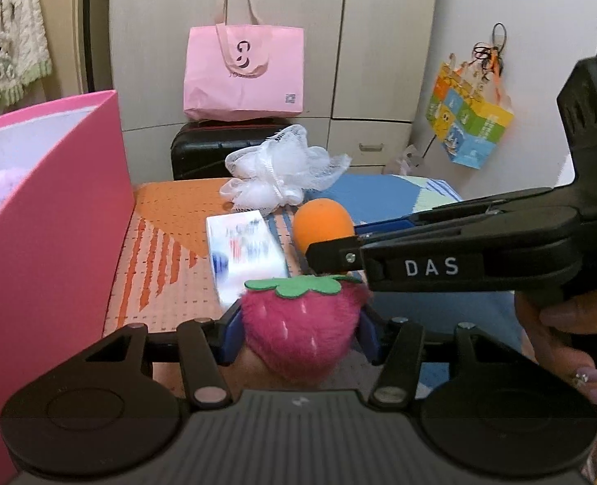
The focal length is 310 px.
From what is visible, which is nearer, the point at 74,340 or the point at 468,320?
the point at 74,340

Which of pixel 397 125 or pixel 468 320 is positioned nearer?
pixel 468 320

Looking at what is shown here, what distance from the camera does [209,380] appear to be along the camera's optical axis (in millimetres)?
65

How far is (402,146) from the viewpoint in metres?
1.14

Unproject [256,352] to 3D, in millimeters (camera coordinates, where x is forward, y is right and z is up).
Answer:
(133, -19, -50)

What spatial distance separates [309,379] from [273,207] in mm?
158

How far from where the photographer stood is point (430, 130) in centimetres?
100.2

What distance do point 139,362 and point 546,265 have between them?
0.12m

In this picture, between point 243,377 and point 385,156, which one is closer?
point 243,377

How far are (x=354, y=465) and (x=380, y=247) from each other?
0.08m

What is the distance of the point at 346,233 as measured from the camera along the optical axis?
0.19 metres

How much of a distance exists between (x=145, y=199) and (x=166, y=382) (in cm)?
18.9

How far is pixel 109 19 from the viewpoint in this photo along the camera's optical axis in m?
0.58

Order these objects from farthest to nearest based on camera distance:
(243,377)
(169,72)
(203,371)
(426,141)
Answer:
(426,141) → (169,72) → (243,377) → (203,371)

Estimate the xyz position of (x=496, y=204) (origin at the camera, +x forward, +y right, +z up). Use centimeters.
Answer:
(14.5, 11.1, 2.1)

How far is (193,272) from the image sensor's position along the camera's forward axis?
0.687ft

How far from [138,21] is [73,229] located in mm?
855

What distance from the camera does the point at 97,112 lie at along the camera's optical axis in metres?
0.16

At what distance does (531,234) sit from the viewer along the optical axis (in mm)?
68

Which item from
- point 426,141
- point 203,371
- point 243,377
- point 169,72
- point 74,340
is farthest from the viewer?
point 426,141

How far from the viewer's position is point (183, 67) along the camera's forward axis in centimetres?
74.9

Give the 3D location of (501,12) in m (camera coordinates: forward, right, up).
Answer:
(0.525, 0.574, 0.641)

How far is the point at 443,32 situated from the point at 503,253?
1.14 m
